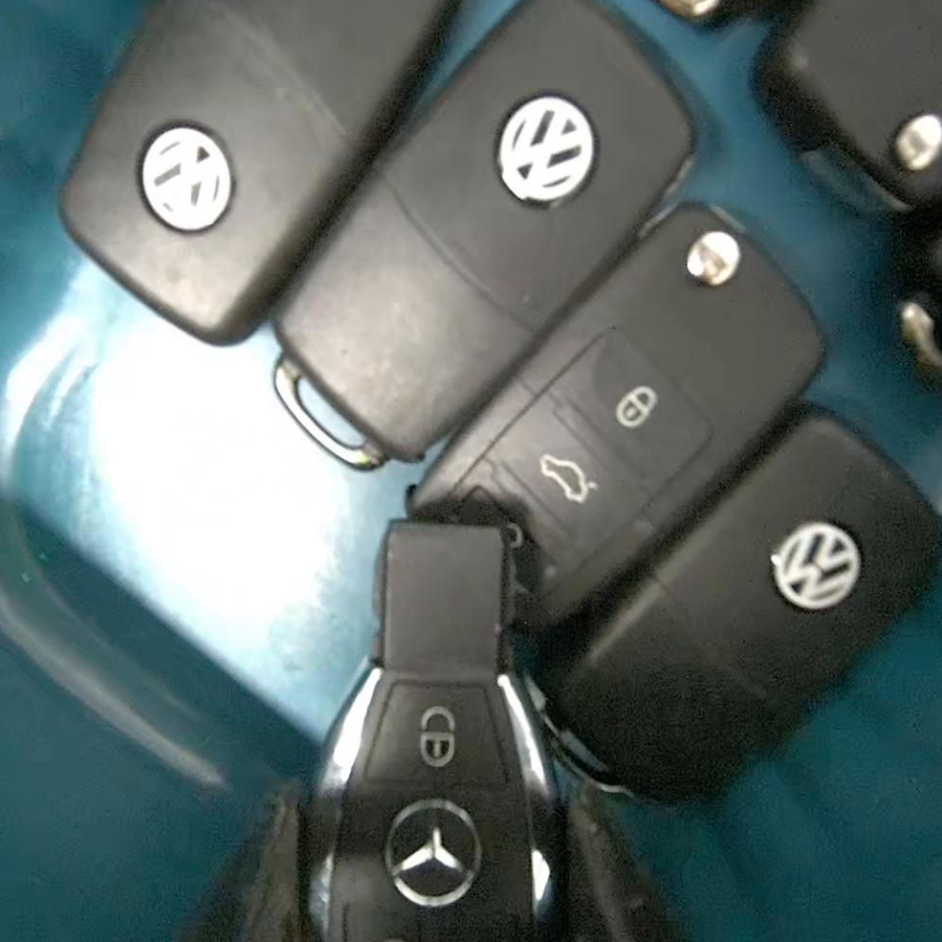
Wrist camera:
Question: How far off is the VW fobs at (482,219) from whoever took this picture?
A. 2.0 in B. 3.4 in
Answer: B.

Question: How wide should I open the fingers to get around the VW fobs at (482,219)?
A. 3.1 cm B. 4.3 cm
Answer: A.

